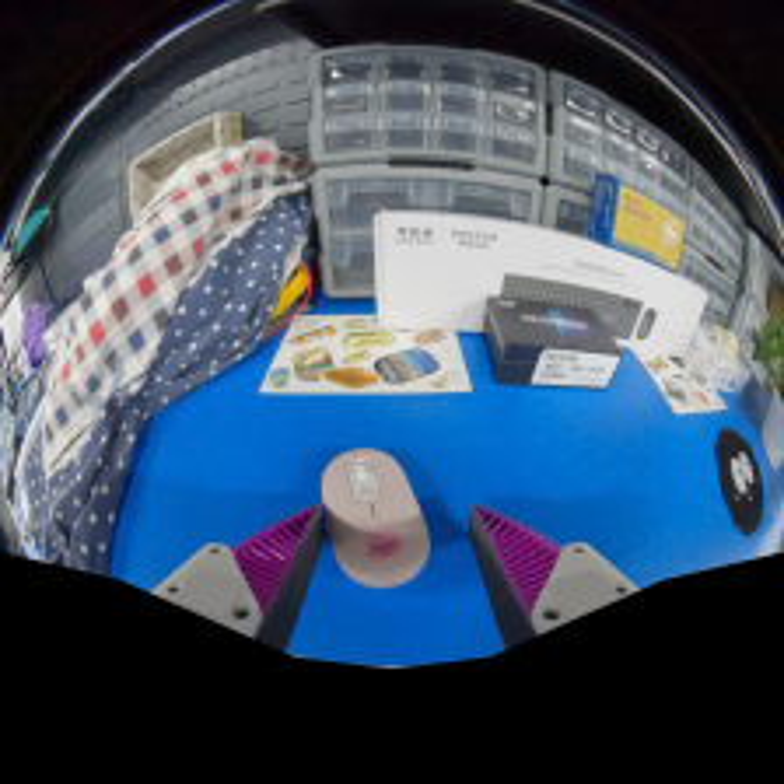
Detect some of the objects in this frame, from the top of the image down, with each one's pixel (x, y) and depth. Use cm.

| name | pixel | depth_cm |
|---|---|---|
| clear plastic drawer organizer | [348, 201] | 32.0 |
| clear plastic drawer organizer | [568, 211] | 29.4 |
| white keyboard box | [435, 271] | 31.5 |
| black box | [526, 341] | 26.7 |
| sticker sheet | [320, 355] | 33.6 |

